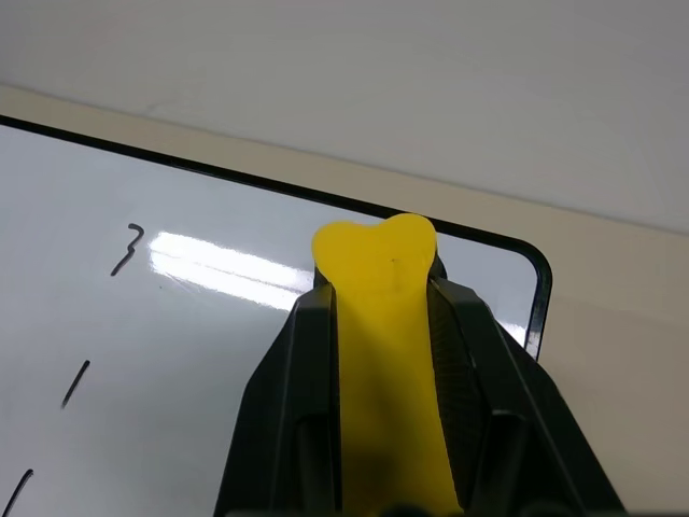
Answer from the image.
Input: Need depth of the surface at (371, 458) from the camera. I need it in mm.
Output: 88 millimeters
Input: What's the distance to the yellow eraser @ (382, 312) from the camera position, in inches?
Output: 3.9 inches
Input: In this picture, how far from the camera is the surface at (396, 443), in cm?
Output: 8.9 centimeters
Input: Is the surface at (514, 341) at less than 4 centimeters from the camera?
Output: nope
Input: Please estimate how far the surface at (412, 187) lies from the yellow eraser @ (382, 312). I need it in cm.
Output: 7.8 centimeters
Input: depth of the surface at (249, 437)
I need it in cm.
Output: 6.0 centimeters
